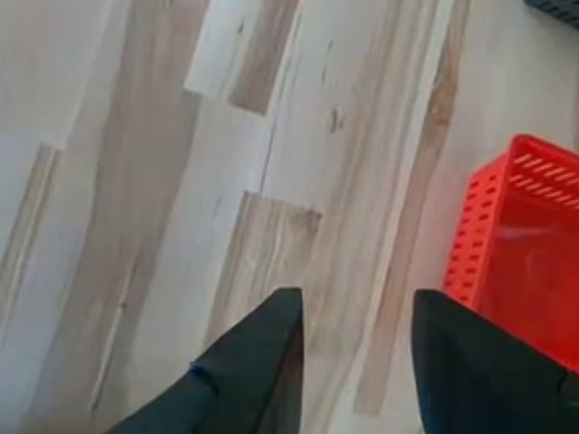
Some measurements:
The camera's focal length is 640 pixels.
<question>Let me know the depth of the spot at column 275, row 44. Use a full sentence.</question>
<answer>The spot at column 275, row 44 is at a depth of 33.9 cm.</answer>
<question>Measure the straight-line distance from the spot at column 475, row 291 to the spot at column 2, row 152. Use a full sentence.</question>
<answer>As the crow flies, the spot at column 475, row 291 to the spot at column 2, row 152 is 23.3 cm.</answer>
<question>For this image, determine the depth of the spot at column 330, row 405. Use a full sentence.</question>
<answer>The range from the camera to the spot at column 330, row 405 is 33.7 cm.</answer>
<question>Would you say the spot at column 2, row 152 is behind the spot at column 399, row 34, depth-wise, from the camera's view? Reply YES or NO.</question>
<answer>NO</answer>
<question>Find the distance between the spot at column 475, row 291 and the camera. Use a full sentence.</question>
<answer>In camera coordinates, the spot at column 475, row 291 has a depth of 30.6 cm.</answer>
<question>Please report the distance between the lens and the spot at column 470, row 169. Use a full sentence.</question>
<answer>The camera's distance to the spot at column 470, row 169 comes out to 36.8 cm.</answer>
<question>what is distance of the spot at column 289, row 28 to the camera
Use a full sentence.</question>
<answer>The spot at column 289, row 28 appears at a camera distance of 34.1 cm.</answer>
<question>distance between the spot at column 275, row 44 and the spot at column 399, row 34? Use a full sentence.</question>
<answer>In the real scene, the spot at column 275, row 44 and the spot at column 399, row 34 are separated by 7.4 cm, point to point.</answer>
